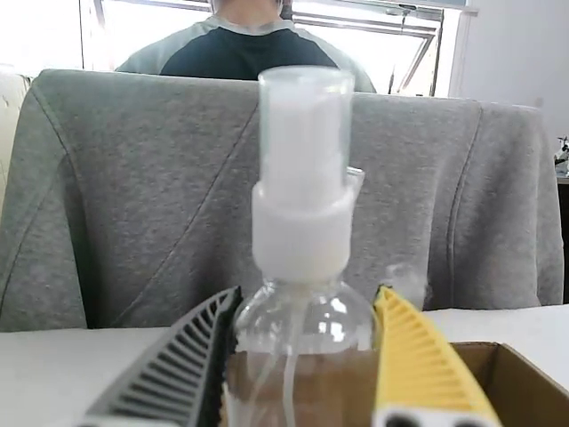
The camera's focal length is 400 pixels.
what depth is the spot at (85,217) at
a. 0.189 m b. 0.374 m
b. 0.374 m
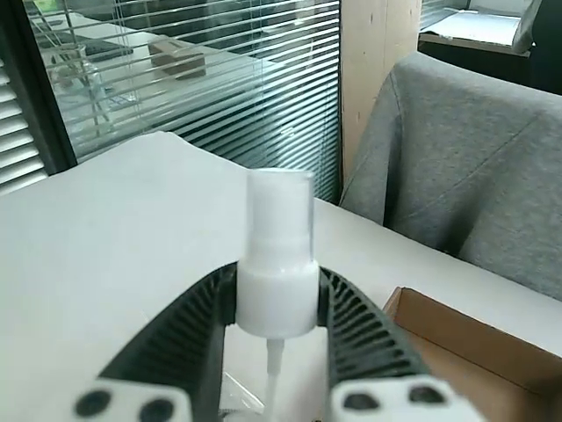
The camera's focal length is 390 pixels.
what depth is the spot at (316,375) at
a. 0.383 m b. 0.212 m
a. 0.383 m
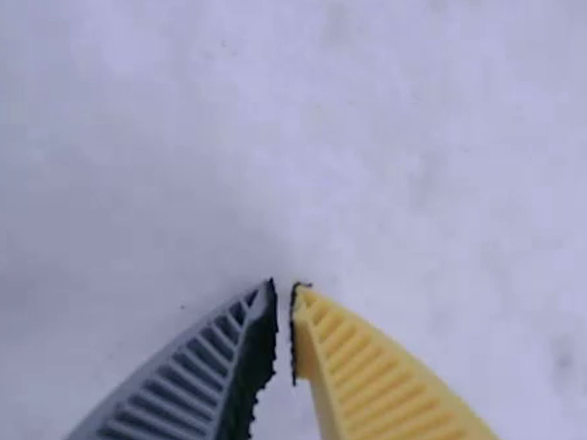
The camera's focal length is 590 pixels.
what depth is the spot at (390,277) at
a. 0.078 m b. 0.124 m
b. 0.124 m
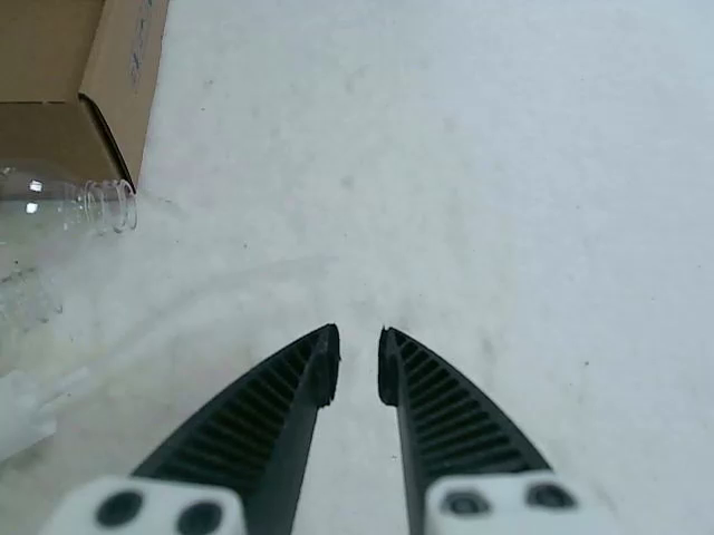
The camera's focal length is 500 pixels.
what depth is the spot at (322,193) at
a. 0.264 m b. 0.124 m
a. 0.264 m
